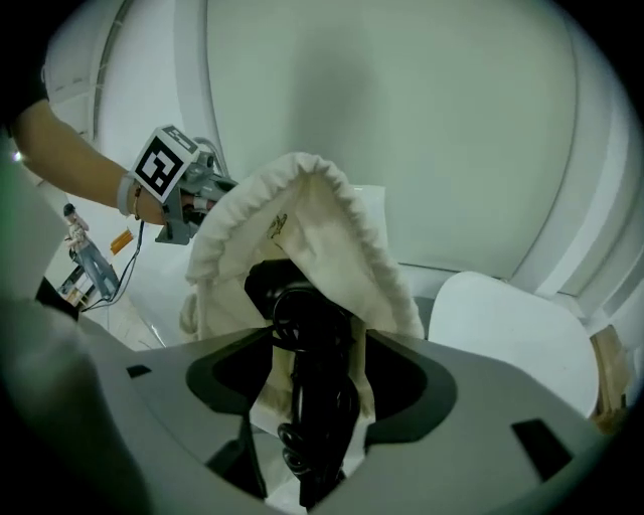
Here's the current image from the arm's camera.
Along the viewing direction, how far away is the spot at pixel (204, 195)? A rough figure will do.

Estimated at 0.16m.

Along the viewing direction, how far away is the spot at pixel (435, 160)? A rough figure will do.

Estimated at 0.38m.

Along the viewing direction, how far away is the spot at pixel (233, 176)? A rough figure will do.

Estimated at 0.66m.

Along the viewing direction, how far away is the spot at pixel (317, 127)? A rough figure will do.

Estimated at 0.43m.

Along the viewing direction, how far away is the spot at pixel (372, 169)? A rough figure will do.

Estimated at 0.48m.

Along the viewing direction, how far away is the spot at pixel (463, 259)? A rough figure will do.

Estimated at 0.56m.

